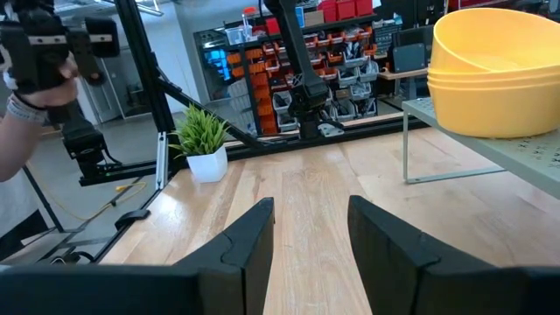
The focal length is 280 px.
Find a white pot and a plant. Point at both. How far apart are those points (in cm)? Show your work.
White pot: pixel (206, 165), depth ≈ 60.7 cm
Plant: pixel (201, 130), depth ≈ 58.1 cm
Offset across the image ≈ 7.2 cm
Depth offset = 60.7 − 58.1 = 2.6 cm
Total distance = √(offset across the image² + depth offset²) = √(7.2² + 2.6²) = 7.7 cm
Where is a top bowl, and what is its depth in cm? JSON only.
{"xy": [488, 39], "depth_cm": 27.8}
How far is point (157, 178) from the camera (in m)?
0.665
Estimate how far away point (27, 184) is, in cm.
214.7
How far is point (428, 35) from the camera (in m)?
2.159
